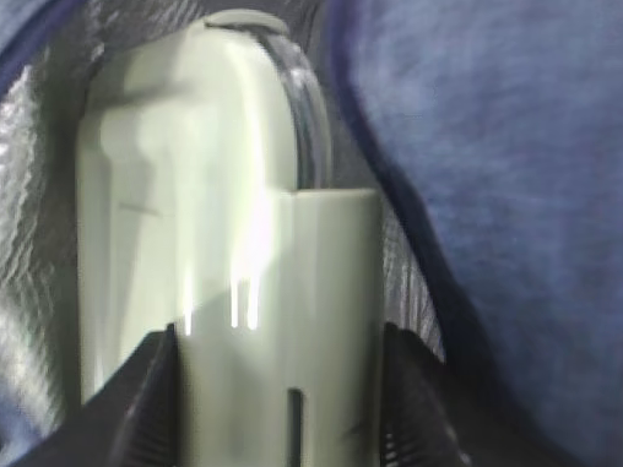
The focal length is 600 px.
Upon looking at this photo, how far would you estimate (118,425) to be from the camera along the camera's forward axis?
0.260ft

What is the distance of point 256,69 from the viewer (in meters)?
0.09

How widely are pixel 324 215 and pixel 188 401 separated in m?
0.04

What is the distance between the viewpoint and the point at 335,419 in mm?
89

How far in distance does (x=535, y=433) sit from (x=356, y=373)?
0.03m

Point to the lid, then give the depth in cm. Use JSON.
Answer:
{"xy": [232, 271], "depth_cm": 8.8}

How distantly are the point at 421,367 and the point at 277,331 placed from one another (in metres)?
0.03

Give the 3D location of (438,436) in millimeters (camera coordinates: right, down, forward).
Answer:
(17, 27, 80)

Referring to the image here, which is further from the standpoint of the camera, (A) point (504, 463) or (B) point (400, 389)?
(B) point (400, 389)

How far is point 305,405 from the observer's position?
0.09 m

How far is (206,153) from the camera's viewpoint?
0.292 feet

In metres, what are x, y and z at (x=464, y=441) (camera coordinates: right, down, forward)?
(0.019, 0.026, 0.077)

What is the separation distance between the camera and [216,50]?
92 mm

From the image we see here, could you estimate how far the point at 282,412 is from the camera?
8.7 cm

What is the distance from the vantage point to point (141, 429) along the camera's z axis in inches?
3.17

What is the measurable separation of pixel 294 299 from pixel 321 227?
0.036 feet
